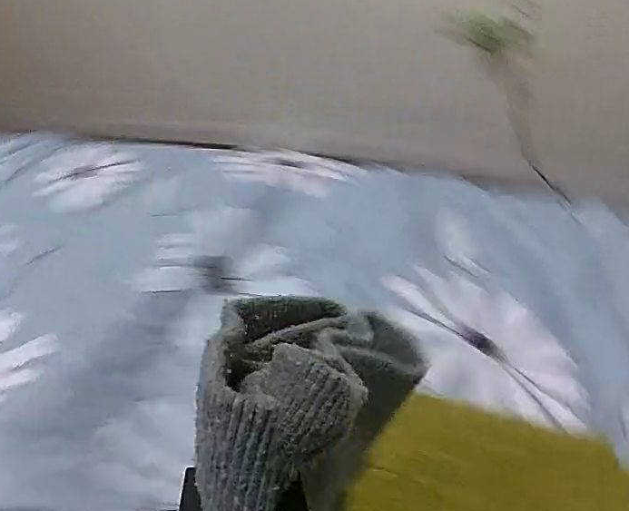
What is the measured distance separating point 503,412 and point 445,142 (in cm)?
132.8

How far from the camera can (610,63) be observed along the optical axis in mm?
1290

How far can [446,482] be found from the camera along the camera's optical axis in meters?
0.310

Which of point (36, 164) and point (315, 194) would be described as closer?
point (315, 194)

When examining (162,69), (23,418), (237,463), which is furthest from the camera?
(162,69)

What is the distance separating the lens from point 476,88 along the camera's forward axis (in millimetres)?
1487

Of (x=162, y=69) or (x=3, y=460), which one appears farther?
(x=162, y=69)

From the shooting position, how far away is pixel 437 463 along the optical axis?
320 mm

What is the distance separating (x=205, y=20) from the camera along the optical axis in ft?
5.394

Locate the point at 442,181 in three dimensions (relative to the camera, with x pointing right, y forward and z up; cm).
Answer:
(15.1, 64.5, 8.9)

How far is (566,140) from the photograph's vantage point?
1.460m

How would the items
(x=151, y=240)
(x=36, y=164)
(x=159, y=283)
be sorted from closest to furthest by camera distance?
1. (x=159, y=283)
2. (x=151, y=240)
3. (x=36, y=164)

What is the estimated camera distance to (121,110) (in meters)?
1.957

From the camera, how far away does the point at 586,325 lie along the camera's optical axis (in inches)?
18.08

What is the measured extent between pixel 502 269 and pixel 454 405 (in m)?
0.205

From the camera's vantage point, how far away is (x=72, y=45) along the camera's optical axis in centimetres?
185.1

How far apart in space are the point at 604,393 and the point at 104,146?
73.2 cm

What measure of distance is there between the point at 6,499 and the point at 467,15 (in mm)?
1494

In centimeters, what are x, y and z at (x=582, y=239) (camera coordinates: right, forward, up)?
(28.8, 55.2, 2.6)

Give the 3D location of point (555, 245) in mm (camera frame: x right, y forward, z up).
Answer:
(252, 546, 17)

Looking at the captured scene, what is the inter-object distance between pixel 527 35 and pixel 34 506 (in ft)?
4.935

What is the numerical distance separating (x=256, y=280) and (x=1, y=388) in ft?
0.862

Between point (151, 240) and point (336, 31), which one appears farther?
point (336, 31)
